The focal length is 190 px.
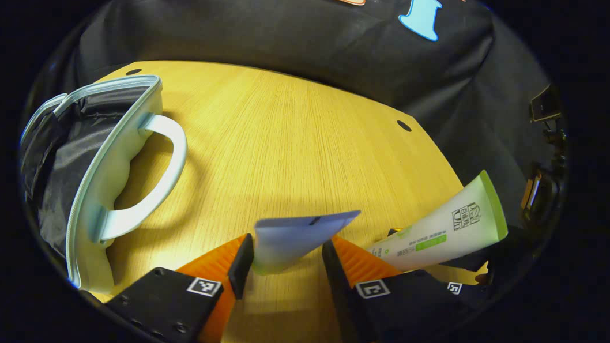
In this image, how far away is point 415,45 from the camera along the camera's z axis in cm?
37.2

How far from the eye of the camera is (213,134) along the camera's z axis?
0.233 m

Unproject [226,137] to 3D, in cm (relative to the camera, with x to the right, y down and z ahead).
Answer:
(-11.0, -5.4, 23.8)

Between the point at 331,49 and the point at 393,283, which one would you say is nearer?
the point at 393,283

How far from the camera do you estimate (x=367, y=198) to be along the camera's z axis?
0.244 metres

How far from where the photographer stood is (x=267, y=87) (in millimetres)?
385

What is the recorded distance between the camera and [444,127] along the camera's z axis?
25.55 inches

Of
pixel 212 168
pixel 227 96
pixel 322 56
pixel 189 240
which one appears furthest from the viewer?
pixel 322 56

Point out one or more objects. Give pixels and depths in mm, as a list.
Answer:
- small pale lavender tube (292,236): 85 mm
- curved handle (178,154): 132 mm
- yellow wooden table (281,125): 294 mm

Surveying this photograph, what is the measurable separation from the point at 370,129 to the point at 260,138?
259mm

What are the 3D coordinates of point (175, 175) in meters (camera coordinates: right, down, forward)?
(-0.103, 0.005, 0.121)

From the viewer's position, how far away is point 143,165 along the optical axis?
15.7 cm

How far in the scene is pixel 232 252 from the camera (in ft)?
0.354

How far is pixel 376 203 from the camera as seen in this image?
24.2cm

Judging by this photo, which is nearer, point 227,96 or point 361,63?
point 227,96

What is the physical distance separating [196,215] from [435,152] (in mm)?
600

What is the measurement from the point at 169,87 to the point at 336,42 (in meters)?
0.453

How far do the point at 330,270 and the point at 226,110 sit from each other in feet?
0.991
